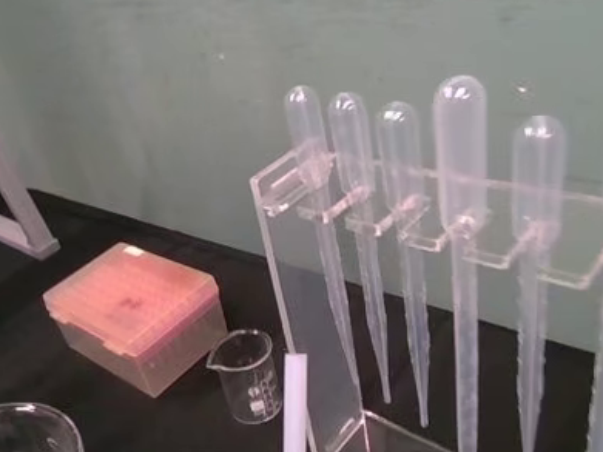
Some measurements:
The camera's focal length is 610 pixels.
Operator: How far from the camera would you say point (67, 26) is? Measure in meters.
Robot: 1.010 m
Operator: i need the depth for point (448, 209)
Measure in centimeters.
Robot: 20.4 cm
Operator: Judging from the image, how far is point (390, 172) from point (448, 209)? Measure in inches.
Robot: 1.0 in
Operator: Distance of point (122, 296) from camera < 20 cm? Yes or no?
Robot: No
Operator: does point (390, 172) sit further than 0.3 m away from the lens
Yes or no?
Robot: No
